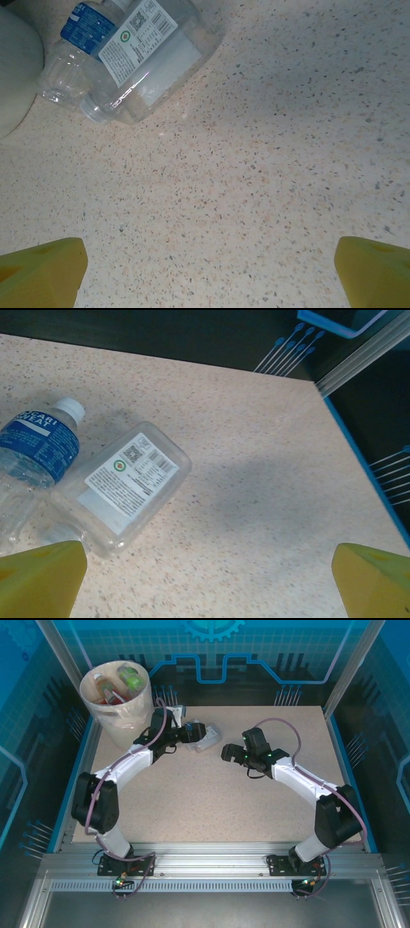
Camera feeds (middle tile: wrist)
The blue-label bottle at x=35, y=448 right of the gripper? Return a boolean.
False
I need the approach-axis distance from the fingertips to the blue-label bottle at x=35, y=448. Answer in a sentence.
Ignoring sideways offset, the blue-label bottle at x=35, y=448 is ahead of the fingertips along the tool axis by 123 millimeters.
